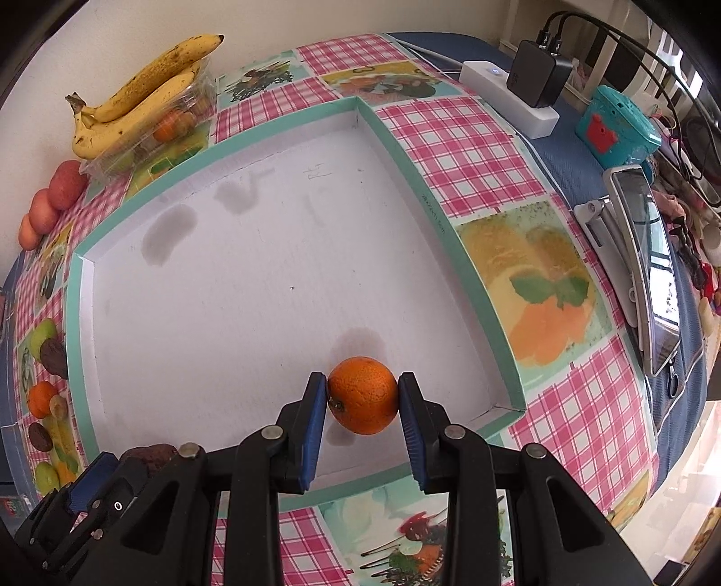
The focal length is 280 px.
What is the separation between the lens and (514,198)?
17.1cm

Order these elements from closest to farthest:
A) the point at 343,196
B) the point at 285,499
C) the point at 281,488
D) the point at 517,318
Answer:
the point at 281,488
the point at 285,499
the point at 517,318
the point at 343,196

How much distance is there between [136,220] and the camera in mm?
171

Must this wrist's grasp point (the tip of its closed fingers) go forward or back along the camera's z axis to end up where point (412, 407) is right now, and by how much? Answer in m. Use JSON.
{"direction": "back", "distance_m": 0.037}

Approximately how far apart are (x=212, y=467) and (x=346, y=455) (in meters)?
0.09

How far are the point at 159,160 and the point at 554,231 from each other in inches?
14.86

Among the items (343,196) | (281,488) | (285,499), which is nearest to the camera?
(281,488)

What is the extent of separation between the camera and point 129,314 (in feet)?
0.52

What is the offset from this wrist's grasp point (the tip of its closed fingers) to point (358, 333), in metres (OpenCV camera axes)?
(-0.002, -0.024, 0.020)

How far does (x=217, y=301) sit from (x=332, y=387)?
0.10 m

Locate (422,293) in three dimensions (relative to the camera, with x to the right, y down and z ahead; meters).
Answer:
(0.035, -0.009, 0.153)

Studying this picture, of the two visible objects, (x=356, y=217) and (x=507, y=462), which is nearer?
(x=507, y=462)

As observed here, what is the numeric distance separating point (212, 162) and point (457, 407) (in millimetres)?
235

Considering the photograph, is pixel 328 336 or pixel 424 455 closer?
pixel 424 455

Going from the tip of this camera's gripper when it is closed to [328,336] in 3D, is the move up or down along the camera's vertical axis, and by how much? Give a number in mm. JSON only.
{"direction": "up", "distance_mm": 22}

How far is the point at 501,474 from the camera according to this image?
0.06 meters

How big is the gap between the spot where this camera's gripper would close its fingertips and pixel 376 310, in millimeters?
43

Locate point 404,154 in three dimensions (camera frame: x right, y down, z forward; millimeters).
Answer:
(27, -92, 145)

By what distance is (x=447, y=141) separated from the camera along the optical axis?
0.18 metres

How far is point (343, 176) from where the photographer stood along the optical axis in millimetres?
174

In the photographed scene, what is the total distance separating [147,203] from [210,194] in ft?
0.20

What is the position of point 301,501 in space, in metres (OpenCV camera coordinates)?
(-0.028, 0.094, 0.110)

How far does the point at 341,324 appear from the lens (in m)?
0.15

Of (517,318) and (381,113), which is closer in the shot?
(517,318)

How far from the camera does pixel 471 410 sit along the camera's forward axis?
13.7 centimetres

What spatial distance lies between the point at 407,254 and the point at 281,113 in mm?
180

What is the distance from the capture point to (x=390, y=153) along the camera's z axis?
15.9 centimetres
